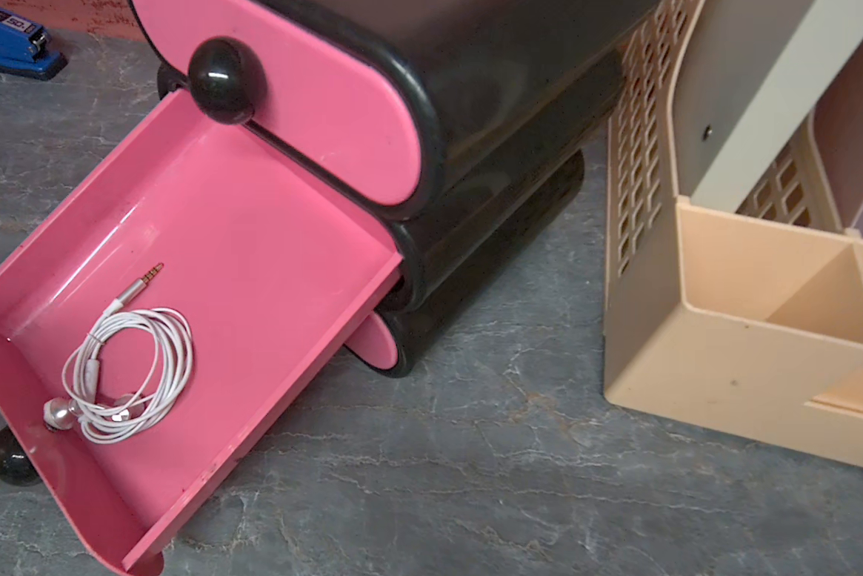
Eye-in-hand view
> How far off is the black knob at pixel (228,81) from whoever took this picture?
roughly 7.6 in
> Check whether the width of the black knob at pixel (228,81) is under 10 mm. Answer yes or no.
no
